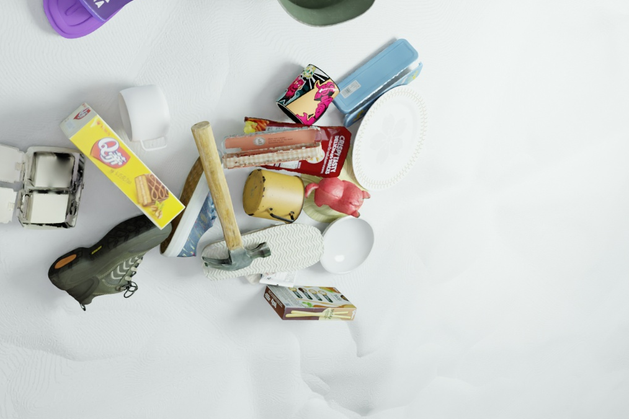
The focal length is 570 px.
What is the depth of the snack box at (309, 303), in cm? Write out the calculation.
Edges: (268, 302), (353, 304)
Physical size ≈ 19.1 cm
Size in the image = √((353 - 268)² + (304 - 302)²) = 85 px
Depth = focal length · physical size / size in the image = 570 · 19.1 / 85 = 128.1 cm
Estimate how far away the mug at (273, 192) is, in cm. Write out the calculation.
Edges: (243, 190), (304, 202)
Physical size ≈ 12.4 cm
Size in the image = √((304 - 243)² + (202 - 190)²) = 62 px
Depth = focal length · physical size / size in the image = 570 · 12.4 / 62 = 114.0 cm
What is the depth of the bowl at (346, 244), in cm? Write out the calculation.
Edges: (346, 216), (346, 273)
Physical size ≈ 13.0 cm
Size in the image = 273 - 216 = 57 px
Depth = focal length · physical size / size in the image = 570 · 13.0 / 57 = 130.0 cm
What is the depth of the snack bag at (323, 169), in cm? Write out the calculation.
Edges: (244, 132), (350, 143)
Physical size ≈ 20.6 cm
Size in the image = √((350 - 244)² + (143 - 132)²) = 107 px
Depth = focal length · physical size / size in the image = 570 · 20.6 / 107 = 109.7 cm
